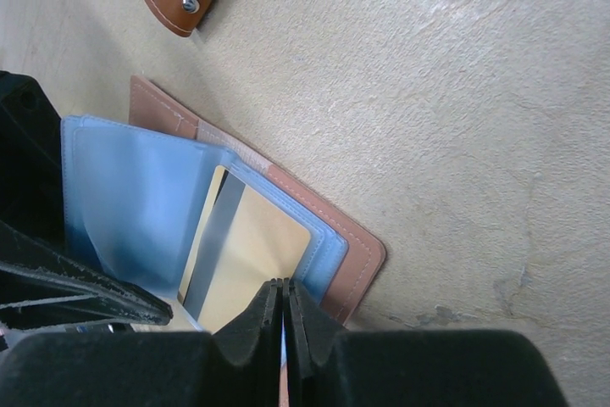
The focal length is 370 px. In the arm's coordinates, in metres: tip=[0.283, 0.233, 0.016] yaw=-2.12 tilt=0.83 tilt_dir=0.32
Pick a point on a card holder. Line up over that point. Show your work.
Card holder: at (139, 171)
Where the gripper would land: (304, 286)
Offset right in the picture ≈ -0.061 m
Offset up in the picture ≈ 0.047 m
Picture right, in the arm's axes = (cos(yaw), sin(yaw)) = (cos(-2.12), sin(-2.12)) = (-0.522, -0.853)
Picture up, in the arm's axes = (-sin(yaw), cos(yaw)) = (0.853, -0.522)
Move = offset right × picture right + offset up × picture up = -0.061 × (-0.522, -0.853) + 0.047 × (0.853, -0.522) = (0.072, 0.027) m
Target = tip + move = (0.283, 0.233) + (0.072, 0.027) = (0.355, 0.260) m
Length of the move = √(0.072² + 0.027²) = 0.077 m
Lined up before moving (within 0.02 m)? 0.077 ≥ 0.02, so no
